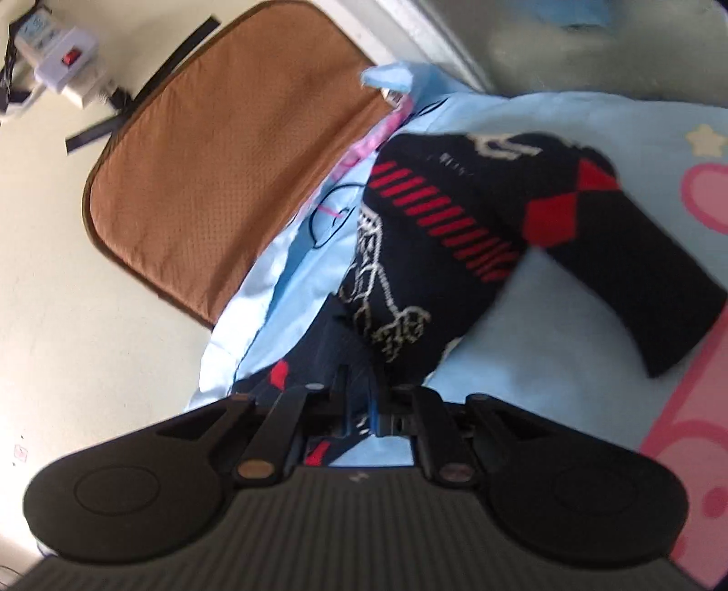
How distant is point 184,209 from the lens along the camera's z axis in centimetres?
27.5

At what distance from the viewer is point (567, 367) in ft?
0.41

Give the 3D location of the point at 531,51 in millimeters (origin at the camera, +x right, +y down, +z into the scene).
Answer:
(183, -261, 244)

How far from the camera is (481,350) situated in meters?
0.17

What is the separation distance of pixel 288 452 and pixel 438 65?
406 millimetres

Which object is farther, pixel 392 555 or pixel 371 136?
pixel 371 136

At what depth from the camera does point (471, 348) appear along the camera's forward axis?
170mm

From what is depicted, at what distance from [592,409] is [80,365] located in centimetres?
44.0

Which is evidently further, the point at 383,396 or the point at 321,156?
the point at 321,156

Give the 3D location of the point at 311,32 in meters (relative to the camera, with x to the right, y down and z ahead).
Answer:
(-0.051, -0.295, 0.280)

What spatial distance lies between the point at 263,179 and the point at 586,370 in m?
0.30

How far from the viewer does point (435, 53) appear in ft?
0.98

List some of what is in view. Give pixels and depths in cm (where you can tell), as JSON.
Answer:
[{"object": "sweater", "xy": [436, 218]}, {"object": "brown perforated mat", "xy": [218, 172], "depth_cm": 28.1}, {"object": "white power strip", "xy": [59, 59]}]

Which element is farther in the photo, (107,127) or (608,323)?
(107,127)

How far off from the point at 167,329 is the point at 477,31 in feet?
1.53

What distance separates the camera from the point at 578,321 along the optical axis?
0.13 metres

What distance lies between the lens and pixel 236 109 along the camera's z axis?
0.27 m

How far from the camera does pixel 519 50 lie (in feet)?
0.83
